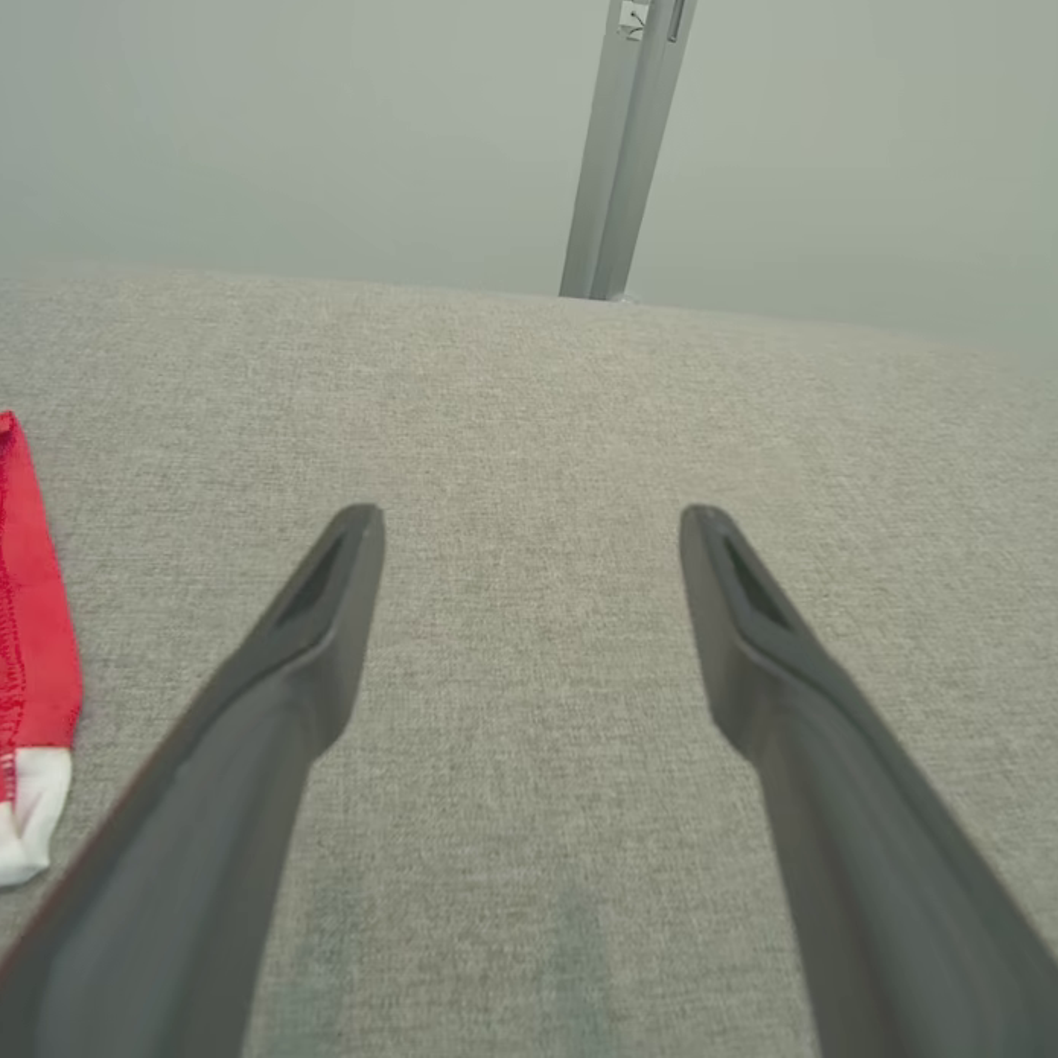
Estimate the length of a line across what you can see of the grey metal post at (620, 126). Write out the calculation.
Real span ~ 6.9 cm
Edge pixels: (588, 120), (664, 135)
Span in pixels = sqrt((664 - 588)**2 + (135 - 120)**2) = 77 px
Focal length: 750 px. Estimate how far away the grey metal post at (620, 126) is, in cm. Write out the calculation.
Depth = focal length * real span / span in pixels = 750 * 6.9 / 77 = 67.2 cm
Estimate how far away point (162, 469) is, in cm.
23.3
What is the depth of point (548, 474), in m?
0.254
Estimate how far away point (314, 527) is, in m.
0.220
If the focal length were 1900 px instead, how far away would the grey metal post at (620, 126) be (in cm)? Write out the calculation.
Depth = focal length * real span / span in pixels = 1900 * 6.9 / 77 = 170.3 cm
